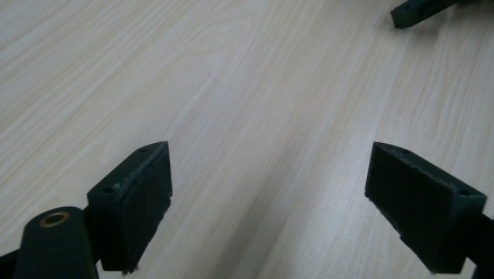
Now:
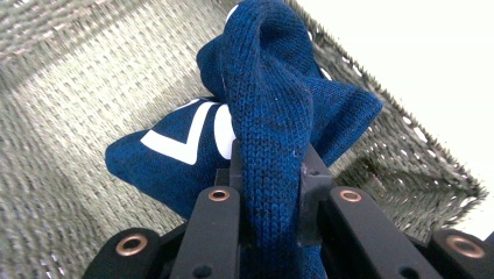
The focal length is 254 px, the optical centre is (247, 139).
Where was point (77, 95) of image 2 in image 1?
out of view
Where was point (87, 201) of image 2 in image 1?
out of view
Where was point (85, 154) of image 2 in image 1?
out of view
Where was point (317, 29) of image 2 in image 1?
out of view
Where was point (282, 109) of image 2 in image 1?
moved
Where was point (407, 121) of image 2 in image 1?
out of view
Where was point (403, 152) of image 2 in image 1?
out of view
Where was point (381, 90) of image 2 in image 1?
out of view
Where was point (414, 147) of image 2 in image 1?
out of view
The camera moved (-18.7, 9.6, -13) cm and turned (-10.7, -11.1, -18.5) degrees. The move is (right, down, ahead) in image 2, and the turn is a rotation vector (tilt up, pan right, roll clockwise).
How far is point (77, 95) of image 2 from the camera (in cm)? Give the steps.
In image 1: out of view, so can't triangulate
Estimated depth: about 27.9 cm
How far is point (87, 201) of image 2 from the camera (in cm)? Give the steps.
In image 1: out of view, so can't triangulate
Estimated depth: about 25.6 cm
